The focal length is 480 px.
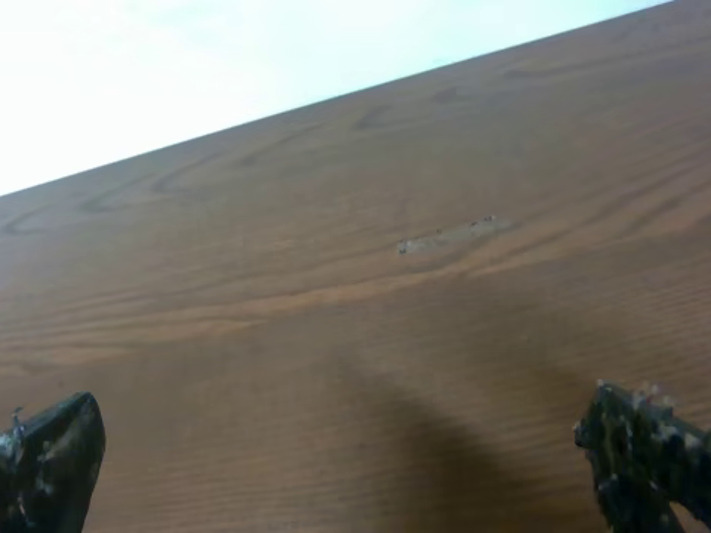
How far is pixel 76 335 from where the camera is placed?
0.380m

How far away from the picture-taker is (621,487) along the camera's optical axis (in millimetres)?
86

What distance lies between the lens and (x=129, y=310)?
0.386 m

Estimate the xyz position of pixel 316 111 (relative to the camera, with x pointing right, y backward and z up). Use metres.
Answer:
(-0.046, -0.561, 0.182)

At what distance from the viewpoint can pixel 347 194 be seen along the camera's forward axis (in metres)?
0.426

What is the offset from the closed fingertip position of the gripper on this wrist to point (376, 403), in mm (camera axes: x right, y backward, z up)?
(16, -175, -42)

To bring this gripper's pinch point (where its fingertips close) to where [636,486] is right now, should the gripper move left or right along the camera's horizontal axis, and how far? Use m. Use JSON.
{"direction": "right", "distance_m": 0.052}

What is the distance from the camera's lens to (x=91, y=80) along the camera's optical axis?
21.16 inches

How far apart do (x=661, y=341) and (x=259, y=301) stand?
25.1 centimetres

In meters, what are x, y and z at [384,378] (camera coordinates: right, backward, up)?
(0.016, -0.281, -0.065)

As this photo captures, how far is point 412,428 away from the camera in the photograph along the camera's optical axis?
0.254 m

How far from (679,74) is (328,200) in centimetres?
32.7

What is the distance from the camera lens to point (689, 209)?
317 millimetres

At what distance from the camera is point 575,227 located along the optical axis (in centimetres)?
33.0

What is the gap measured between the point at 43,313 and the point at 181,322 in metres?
0.155

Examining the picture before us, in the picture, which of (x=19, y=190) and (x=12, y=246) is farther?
(x=19, y=190)

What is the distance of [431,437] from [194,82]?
1.581 ft

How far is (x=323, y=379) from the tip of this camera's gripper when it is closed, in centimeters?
19.8

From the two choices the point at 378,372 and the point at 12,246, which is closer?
the point at 378,372

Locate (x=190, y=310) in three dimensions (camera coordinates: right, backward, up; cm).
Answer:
(-12.8, -36.7, -3.4)

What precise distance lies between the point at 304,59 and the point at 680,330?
1.484 feet

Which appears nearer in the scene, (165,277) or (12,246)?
(165,277)

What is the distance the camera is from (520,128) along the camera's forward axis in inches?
17.03

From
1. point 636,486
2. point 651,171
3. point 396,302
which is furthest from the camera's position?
point 651,171

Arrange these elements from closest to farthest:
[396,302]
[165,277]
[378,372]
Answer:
[378,372], [396,302], [165,277]

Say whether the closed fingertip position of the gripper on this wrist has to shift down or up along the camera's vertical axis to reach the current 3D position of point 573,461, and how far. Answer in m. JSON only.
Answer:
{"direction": "down", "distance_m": 0.055}

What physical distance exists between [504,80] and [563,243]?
25.4 centimetres
